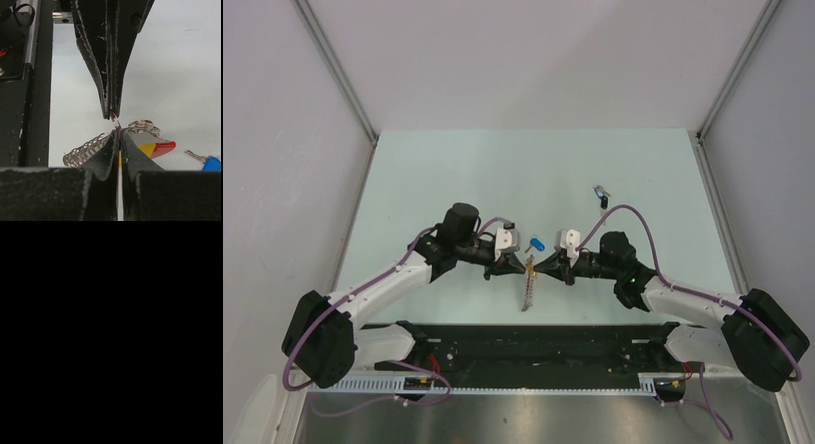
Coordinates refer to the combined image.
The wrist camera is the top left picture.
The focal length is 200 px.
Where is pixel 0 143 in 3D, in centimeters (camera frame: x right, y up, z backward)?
(-16.5, -4.9, -30.2)

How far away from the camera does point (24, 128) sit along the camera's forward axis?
322 mm

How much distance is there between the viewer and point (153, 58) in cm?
39.8

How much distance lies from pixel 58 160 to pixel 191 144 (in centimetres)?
20.2

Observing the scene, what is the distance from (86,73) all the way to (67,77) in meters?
0.036

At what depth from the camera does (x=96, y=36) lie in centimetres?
12.7

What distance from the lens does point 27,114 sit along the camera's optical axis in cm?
34.0

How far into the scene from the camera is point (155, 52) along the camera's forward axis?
40.7cm

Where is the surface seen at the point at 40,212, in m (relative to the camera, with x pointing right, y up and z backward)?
(-0.011, -0.016, -0.031)

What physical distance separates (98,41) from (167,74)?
275 millimetres

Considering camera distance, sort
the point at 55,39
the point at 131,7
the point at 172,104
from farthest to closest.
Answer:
the point at 55,39 → the point at 172,104 → the point at 131,7

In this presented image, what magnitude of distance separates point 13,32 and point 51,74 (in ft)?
0.345

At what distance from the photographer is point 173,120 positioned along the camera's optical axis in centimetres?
32.1

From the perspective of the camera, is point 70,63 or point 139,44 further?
point 139,44

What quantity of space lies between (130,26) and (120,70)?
0.030 m

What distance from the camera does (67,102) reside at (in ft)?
1.130

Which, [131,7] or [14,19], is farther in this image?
[14,19]

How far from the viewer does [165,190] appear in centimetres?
3.1

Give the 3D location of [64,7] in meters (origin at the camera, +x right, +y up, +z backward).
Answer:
(-0.038, 0.086, -0.166)

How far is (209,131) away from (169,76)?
127 mm

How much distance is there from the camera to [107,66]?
13.9 centimetres

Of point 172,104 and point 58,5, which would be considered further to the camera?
point 172,104

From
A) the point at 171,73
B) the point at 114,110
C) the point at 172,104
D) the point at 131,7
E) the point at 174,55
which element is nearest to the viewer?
the point at 131,7
